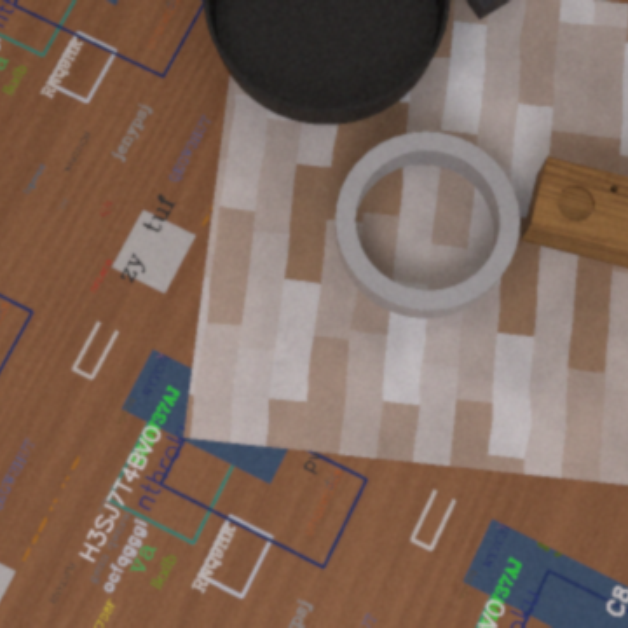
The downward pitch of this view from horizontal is 79°.
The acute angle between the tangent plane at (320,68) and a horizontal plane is 0°.
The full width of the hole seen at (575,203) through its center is 1.9 cm.
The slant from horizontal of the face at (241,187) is 0°.
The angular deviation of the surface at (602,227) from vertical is 90°.
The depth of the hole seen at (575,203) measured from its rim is 0.4 cm.
